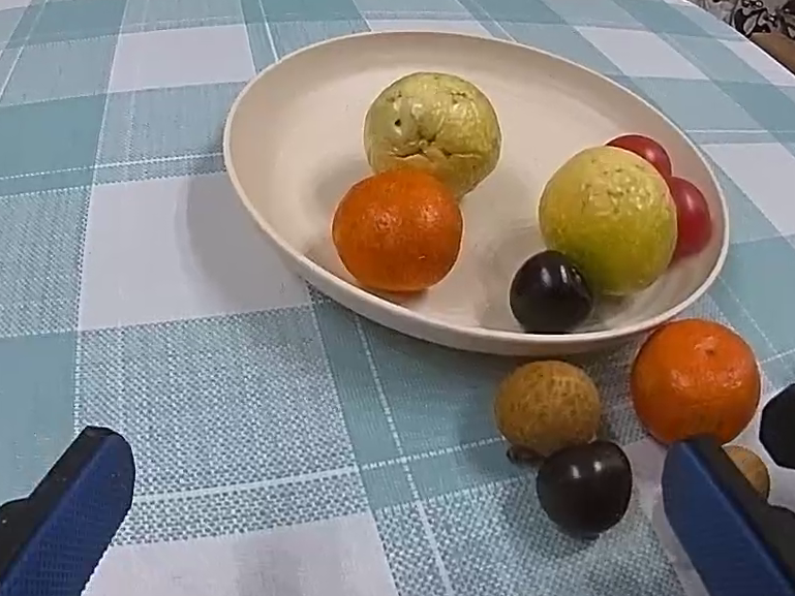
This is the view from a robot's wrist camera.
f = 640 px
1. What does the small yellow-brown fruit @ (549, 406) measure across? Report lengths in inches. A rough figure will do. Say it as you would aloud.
one inch
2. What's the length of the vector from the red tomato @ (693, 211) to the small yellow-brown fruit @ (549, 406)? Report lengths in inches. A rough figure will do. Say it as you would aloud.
four inches
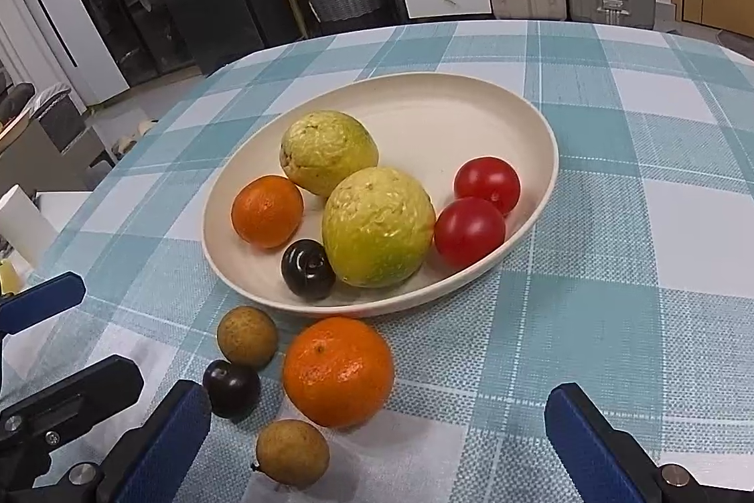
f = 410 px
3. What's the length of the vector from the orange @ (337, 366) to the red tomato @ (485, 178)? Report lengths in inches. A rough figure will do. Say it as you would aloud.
four inches
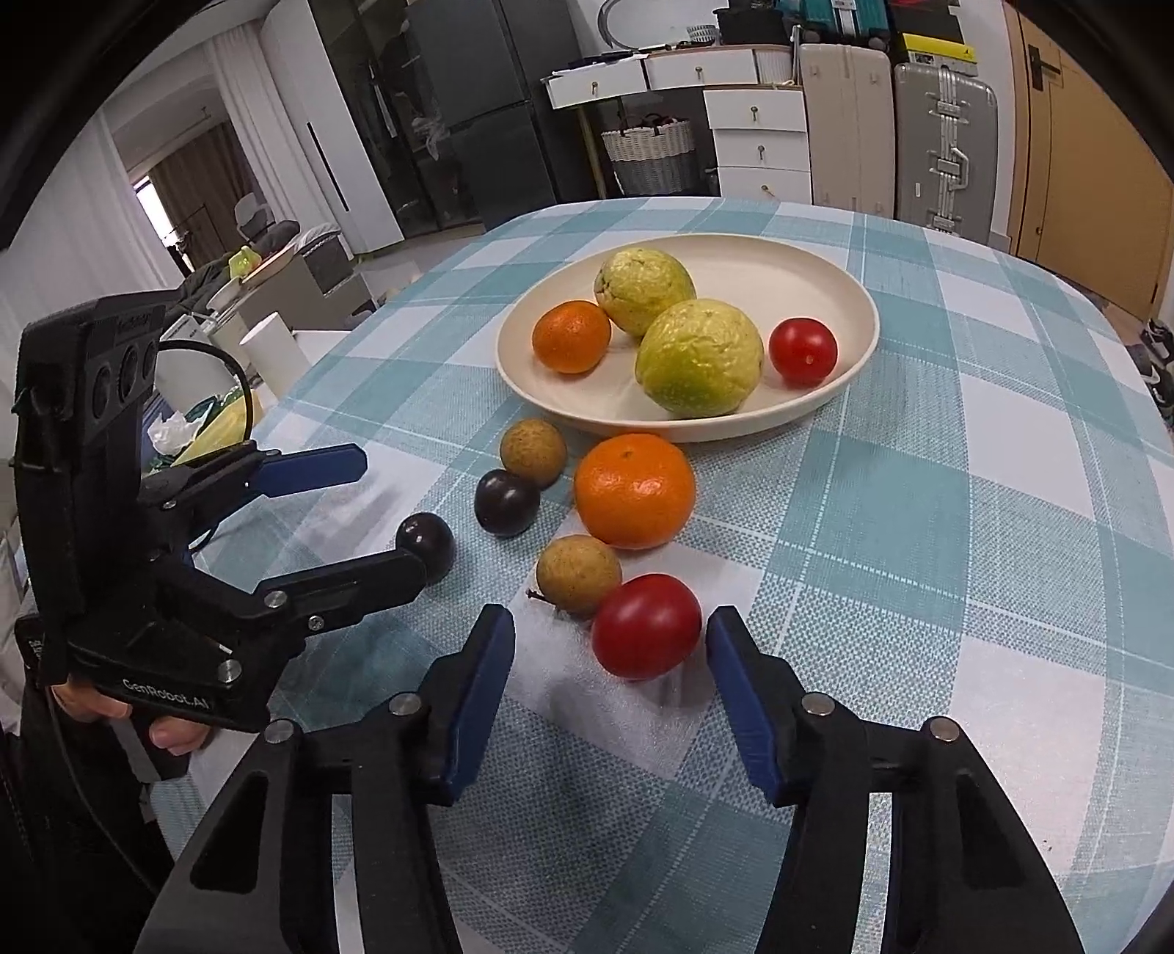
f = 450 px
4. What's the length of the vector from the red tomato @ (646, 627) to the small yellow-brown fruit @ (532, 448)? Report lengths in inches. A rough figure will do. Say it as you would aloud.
three inches
